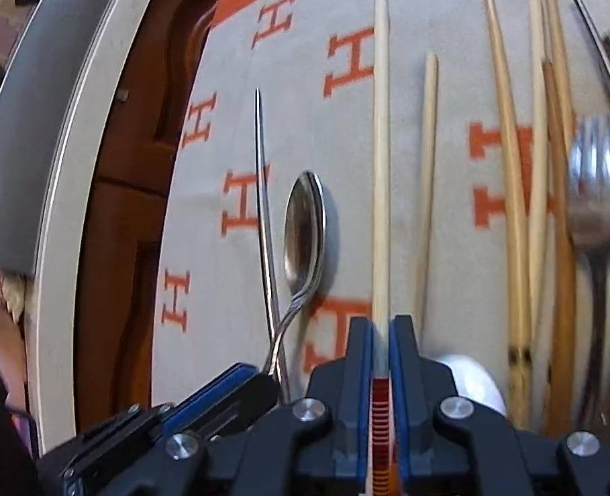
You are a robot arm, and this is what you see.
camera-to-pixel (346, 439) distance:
0.08 m
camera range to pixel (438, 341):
0.15 m
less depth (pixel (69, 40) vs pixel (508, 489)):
pixel (508, 489)
